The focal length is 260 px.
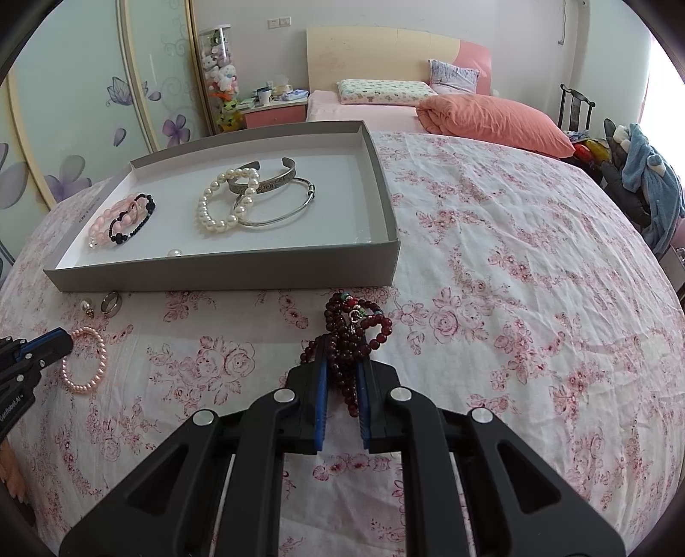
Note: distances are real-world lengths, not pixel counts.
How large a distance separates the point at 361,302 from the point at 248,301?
0.067 metres

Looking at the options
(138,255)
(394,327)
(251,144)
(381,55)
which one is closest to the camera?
(394,327)

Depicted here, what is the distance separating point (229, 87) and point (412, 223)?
2067mm

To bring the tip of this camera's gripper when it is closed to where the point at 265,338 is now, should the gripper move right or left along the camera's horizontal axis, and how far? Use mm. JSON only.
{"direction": "left", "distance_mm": 42}

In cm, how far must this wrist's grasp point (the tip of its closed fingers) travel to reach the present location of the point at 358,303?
2.5

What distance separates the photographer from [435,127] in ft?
3.422

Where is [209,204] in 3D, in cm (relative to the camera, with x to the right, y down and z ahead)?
(-12.2, -6.8, 21.5)

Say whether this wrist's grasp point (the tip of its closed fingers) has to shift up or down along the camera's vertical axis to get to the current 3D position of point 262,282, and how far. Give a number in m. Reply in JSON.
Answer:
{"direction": "up", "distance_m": 0.034}

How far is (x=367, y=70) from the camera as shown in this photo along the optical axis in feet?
5.016

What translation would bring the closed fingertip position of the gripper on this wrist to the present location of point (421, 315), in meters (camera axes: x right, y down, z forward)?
(0.043, -0.016, 0.012)

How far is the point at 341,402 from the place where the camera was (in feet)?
0.366

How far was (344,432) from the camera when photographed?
10.3 centimetres

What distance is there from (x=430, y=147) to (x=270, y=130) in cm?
19.5

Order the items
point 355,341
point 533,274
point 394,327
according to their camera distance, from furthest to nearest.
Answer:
point 533,274, point 394,327, point 355,341

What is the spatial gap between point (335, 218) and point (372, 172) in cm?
5.4

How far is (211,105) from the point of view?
62.30 inches

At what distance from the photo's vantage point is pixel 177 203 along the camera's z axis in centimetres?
22.3

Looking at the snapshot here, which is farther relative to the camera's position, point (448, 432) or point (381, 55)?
point (381, 55)

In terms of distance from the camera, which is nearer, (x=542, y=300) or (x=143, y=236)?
(x=542, y=300)

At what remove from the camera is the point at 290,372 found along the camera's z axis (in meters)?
0.089

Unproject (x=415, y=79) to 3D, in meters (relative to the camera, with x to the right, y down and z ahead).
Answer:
(0.566, -1.534, 1.565)

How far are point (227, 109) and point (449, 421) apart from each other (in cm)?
216.8

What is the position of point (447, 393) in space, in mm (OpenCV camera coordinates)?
(51, 56, 112)

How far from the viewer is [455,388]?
0.372 feet

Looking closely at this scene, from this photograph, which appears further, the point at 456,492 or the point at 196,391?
the point at 196,391

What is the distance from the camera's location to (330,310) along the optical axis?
5.30 inches
